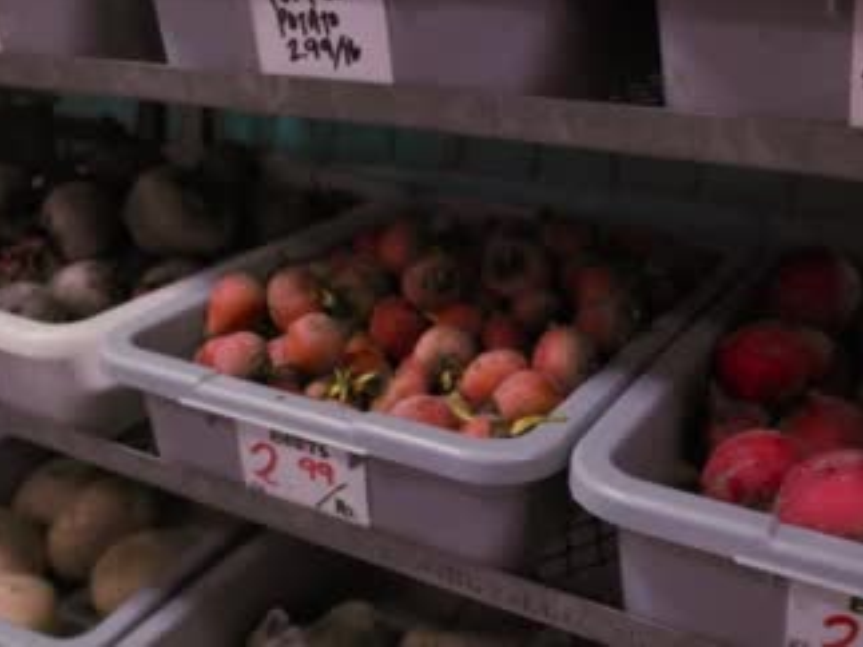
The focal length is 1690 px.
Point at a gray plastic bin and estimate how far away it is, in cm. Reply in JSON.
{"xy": [394, 450], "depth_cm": 115.8}
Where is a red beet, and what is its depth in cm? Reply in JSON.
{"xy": [856, 501], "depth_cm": 101.9}
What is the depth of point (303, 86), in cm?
120.7
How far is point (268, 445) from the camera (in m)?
1.243
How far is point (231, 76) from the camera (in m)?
1.235
